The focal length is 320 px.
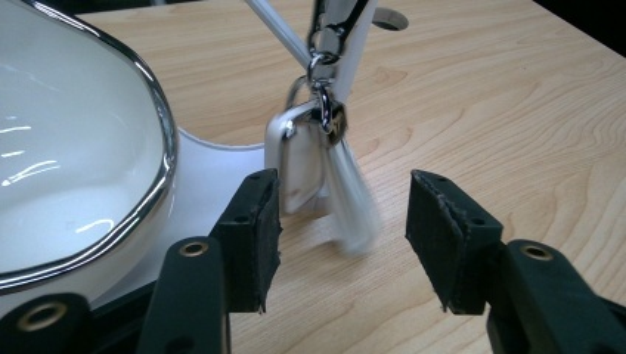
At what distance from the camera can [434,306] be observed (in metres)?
0.181

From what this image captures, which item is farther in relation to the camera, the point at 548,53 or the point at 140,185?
the point at 548,53

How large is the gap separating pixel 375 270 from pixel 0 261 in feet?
0.617

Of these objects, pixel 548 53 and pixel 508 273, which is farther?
pixel 548 53

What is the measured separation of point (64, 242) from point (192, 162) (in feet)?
0.252

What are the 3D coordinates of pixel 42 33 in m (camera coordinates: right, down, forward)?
(-0.114, -0.061, 0.134)

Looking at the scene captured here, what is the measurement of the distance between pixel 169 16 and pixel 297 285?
0.283 m

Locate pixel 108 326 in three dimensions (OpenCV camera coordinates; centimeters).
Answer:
(-3.9, 2.9, 6.1)

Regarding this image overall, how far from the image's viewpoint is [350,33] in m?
0.132

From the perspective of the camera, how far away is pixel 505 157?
259 mm

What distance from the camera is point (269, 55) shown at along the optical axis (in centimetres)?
29.4

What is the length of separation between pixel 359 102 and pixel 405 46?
0.113 m

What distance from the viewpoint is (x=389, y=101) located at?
28.0 centimetres

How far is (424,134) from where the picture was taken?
26.1 centimetres

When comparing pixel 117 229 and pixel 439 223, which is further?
pixel 117 229

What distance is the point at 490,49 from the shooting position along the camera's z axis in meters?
0.356

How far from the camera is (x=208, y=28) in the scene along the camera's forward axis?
0.305m

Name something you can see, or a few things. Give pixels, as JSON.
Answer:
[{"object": "razor", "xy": [298, 167]}, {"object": "hanging brush", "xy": [353, 199]}]
